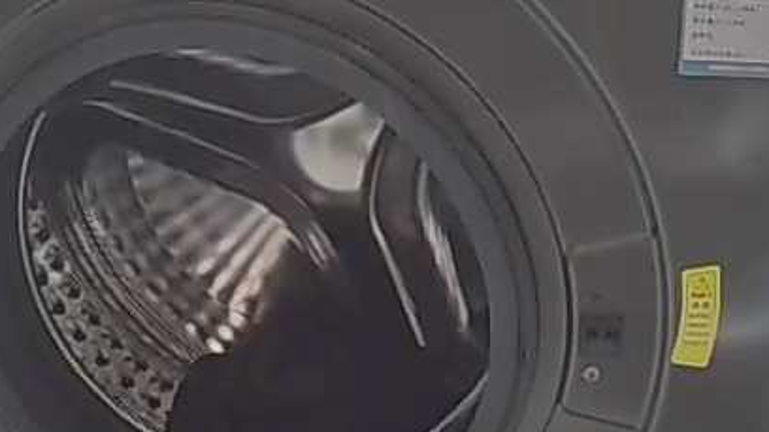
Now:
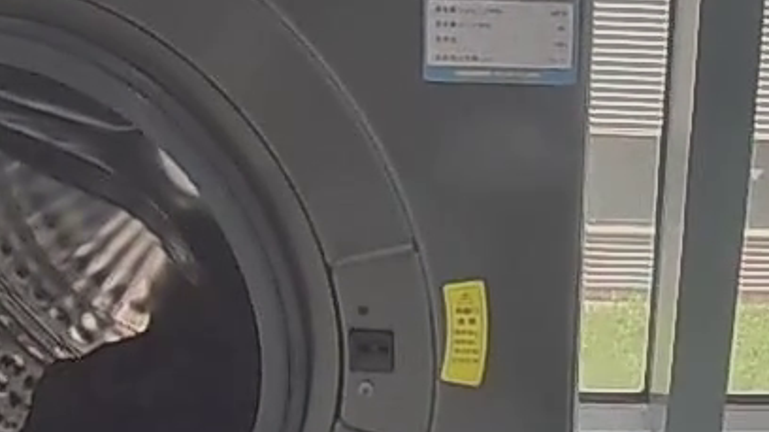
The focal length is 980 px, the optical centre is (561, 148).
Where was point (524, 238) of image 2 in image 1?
[757, 226]
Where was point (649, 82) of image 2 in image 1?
hidden
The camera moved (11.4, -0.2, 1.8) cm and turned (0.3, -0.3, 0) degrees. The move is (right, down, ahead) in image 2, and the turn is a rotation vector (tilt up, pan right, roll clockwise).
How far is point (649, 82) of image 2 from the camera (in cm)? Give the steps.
Same point in image 1: hidden, so can't triangulate
Depth: about 107.0 cm
